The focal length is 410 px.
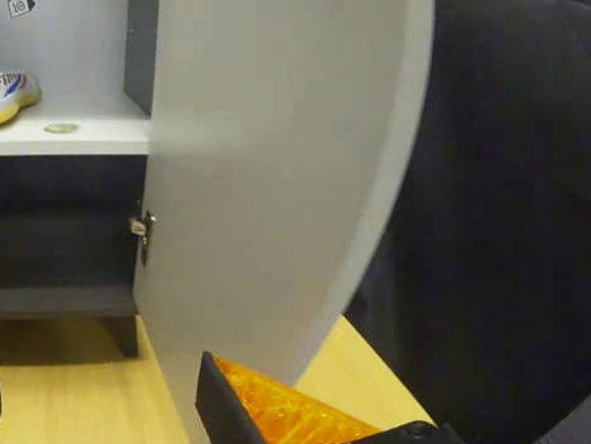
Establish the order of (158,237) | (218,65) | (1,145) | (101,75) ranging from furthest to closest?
(101,75)
(158,237)
(1,145)
(218,65)

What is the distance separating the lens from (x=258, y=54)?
182mm

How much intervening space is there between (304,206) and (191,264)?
0.134 metres

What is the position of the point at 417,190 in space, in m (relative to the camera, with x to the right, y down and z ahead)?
(0.308, -0.075, 0.940)

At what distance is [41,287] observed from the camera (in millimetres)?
360

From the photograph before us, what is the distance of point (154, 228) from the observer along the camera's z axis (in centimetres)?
34.0

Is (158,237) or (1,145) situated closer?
(1,145)

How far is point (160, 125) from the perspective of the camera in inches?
12.13

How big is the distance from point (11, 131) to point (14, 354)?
1.031ft

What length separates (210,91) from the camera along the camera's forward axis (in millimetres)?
228

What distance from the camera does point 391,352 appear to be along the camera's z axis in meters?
1.030

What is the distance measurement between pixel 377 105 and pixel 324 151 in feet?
0.114

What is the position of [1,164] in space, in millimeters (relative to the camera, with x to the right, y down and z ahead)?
(-423, -97, 464)

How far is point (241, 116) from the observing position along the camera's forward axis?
0.203 metres

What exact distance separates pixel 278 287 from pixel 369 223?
66 millimetres

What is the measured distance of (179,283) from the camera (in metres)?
0.296

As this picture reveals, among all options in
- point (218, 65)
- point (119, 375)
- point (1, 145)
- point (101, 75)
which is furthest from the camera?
point (101, 75)

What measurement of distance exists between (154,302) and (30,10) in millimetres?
485

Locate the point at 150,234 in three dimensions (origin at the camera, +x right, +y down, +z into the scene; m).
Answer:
(-0.132, 0.013, 0.348)

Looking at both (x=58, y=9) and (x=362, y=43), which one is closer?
(x=362, y=43)

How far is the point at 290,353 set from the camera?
0.179 m

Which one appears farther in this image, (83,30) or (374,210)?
(83,30)
